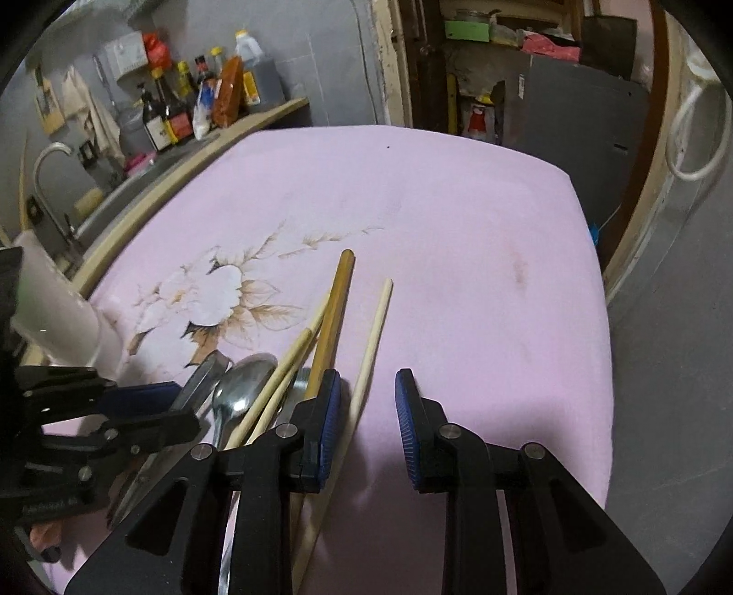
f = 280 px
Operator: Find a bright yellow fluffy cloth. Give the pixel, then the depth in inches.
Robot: Not in the image.
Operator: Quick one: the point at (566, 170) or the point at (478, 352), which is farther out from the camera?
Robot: The point at (566, 170).
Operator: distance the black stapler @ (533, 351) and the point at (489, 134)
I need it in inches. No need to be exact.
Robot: No black stapler visible.
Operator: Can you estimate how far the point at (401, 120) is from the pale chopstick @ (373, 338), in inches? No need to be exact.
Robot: 26 inches.
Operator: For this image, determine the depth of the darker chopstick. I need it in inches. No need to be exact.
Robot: 6 inches.
